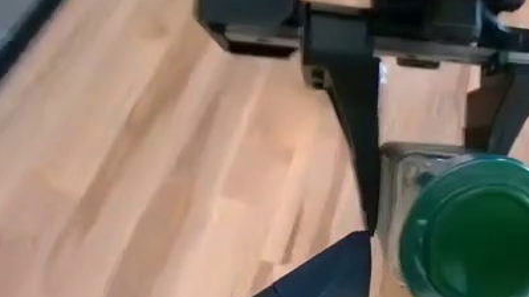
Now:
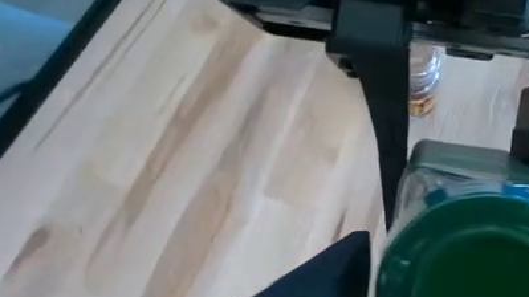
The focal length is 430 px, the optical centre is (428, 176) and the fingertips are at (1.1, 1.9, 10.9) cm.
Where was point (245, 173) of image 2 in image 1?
[202, 177]
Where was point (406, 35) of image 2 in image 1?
[369, 47]
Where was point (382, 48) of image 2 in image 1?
[352, 58]
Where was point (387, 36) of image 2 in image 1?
[356, 48]
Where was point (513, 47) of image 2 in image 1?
[460, 54]
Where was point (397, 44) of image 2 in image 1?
[365, 55]
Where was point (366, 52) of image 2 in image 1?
[338, 62]
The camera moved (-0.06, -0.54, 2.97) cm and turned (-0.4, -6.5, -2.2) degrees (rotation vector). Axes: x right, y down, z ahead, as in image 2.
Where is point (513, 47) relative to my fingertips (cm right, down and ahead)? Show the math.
Same point in image 1: (460, 54)
Lens distortion: small
Without the rotation = (460, 54) rotated by (0.4, 6.5, 2.2) degrees = (515, 51)
Disparity in y = 51 - 47 = 4 px, too small to triangulate
Depth ≈ 16.3 cm
Right of the camera = (x - centre x) * depth / focal length = (513 - 428) * 16.3 / 430 = 3.2 cm
Down from the camera = (y - centre y) * depth / focal length = (47 - 176) * 16.3 / 430 = -4.9 cm
From the fingertips = (right, down, depth) - fingertips = (3.2, -4.9, 16.3) - (1.1, 1.9, 10.9) = (2.1, -6.8, 5.4) cm
Would closing now pinch that exact spot? no
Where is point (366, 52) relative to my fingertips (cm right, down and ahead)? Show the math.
Same point in image 1: (338, 62)
Lens distortion: too large to triangulate
Depth ≈ 14.5 cm
Right of the camera = (x - centre x) * depth / focal length = (366 - 428) * 14.5 / 430 = -2.1 cm
Down from the camera = (y - centre y) * depth / focal length = (52 - 176) * 14.5 / 430 = -4.2 cm
From the fingertips = (right, down, depth) - fingertips = (-2.1, -4.2, 14.5) - (1.1, 1.9, 10.9) = (-3.2, -6.1, 3.6) cm
Would closing now pinch that exact spot? no
